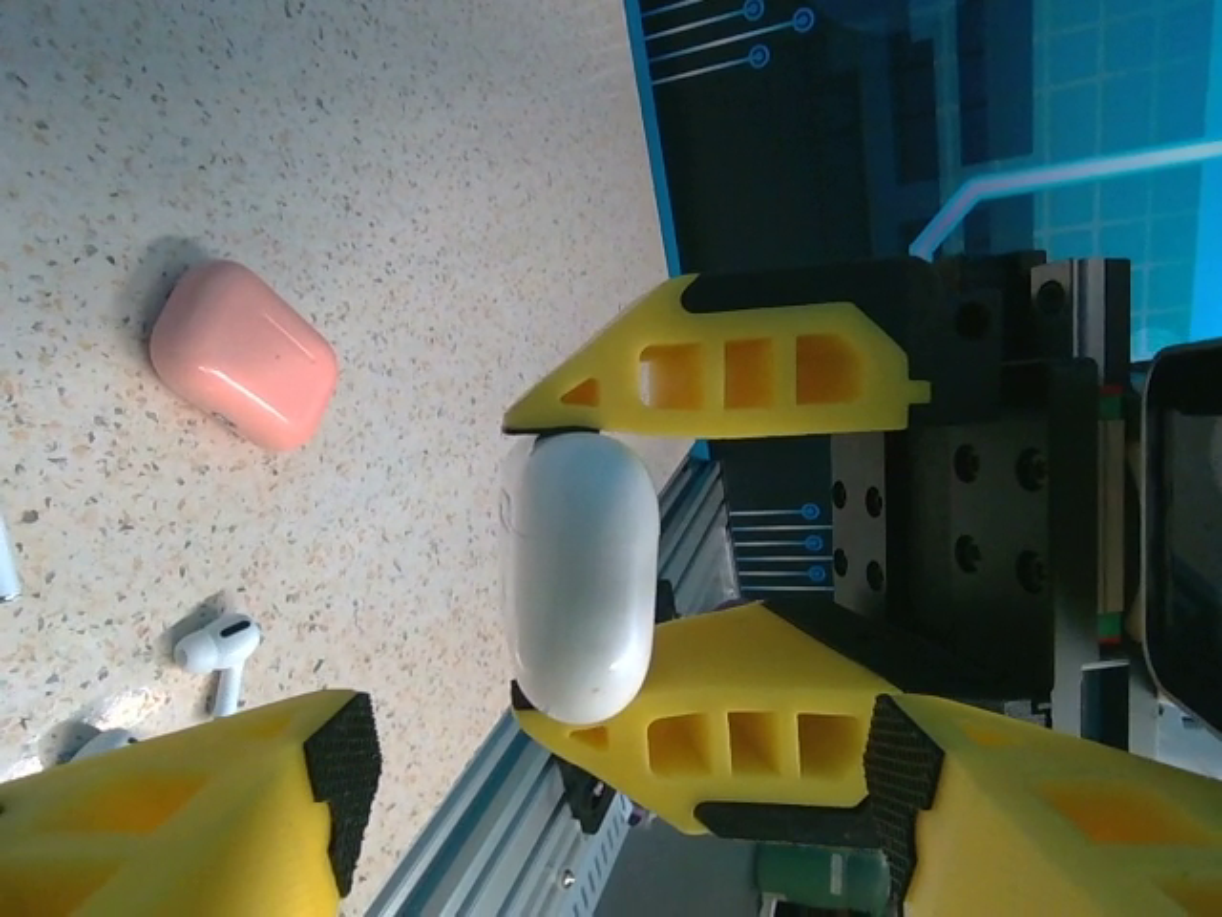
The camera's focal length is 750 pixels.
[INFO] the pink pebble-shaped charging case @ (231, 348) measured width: 0.056 m
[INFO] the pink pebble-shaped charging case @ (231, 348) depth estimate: 0.217 m
